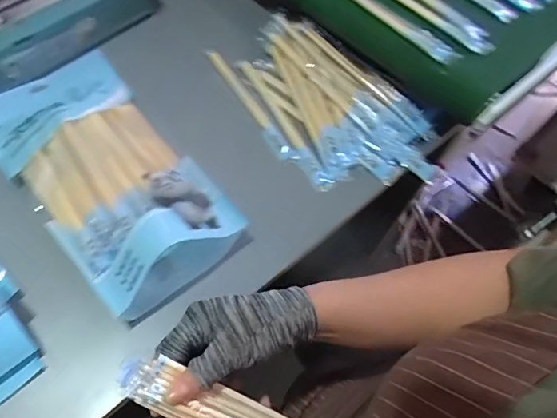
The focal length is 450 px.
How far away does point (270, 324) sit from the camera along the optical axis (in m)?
0.347

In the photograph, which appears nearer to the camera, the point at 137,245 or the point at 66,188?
the point at 137,245

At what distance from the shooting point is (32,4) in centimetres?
52.6

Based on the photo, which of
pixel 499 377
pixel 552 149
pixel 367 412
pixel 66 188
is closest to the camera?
pixel 499 377

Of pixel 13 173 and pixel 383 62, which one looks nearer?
pixel 13 173

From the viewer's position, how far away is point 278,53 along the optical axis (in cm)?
59.9

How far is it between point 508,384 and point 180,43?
2.058 ft

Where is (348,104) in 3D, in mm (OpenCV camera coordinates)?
(79, -126, 570)

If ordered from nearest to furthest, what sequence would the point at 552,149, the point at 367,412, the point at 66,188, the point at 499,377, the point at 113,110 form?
the point at 499,377
the point at 367,412
the point at 66,188
the point at 113,110
the point at 552,149

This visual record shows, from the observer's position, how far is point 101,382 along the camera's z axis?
527 millimetres

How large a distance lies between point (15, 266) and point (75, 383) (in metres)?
0.160

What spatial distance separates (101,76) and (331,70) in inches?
11.51

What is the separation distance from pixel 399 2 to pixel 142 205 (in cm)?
40.2

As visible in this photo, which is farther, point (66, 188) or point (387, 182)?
point (387, 182)

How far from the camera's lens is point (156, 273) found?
1.493 ft

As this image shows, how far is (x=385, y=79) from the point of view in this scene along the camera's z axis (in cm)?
59.2

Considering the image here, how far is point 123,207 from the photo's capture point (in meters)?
0.443

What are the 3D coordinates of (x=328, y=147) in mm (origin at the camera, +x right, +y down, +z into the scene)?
(54, -72, 549)

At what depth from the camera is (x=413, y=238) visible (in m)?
1.153

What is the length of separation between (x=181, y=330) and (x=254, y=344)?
0.061 m

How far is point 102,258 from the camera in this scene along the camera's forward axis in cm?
42.9

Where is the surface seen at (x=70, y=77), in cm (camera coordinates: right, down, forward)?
(-27.3, -17.2, 56.5)

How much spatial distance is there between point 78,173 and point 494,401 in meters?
0.415
